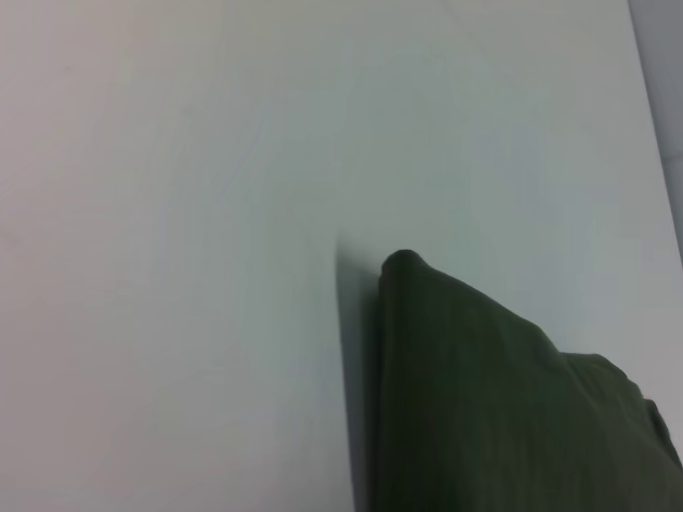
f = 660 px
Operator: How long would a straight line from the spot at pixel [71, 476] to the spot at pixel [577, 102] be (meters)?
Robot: roughly 0.542 m
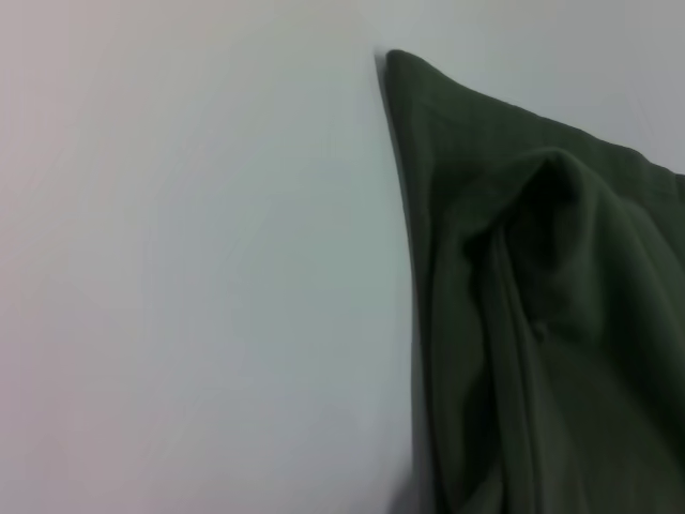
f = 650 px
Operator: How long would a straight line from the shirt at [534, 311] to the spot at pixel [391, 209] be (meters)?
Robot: roughly 0.079 m
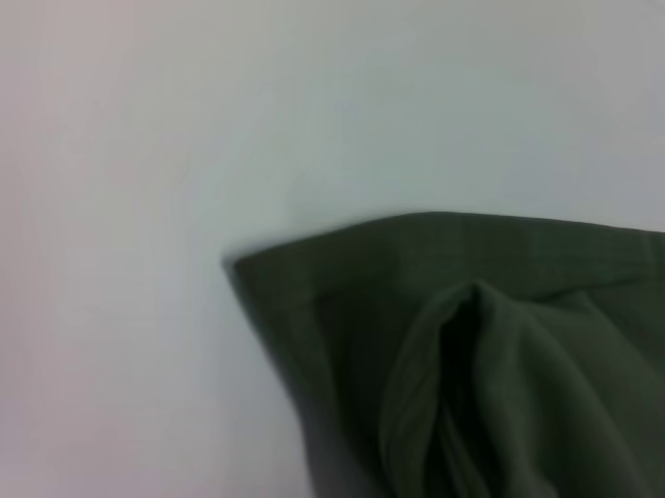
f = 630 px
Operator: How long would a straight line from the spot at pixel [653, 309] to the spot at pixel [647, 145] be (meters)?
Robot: roughly 0.114 m
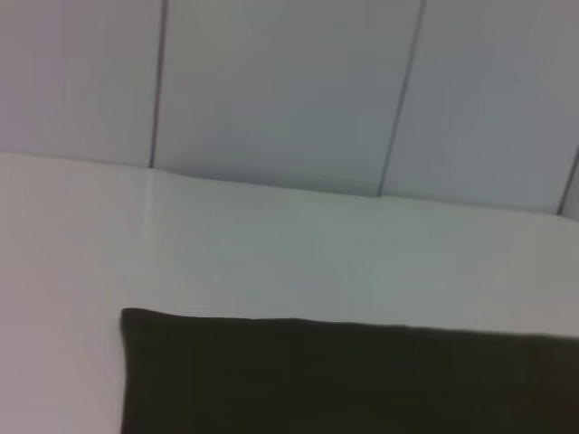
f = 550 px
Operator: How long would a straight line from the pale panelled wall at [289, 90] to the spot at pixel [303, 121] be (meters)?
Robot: roughly 0.053 m
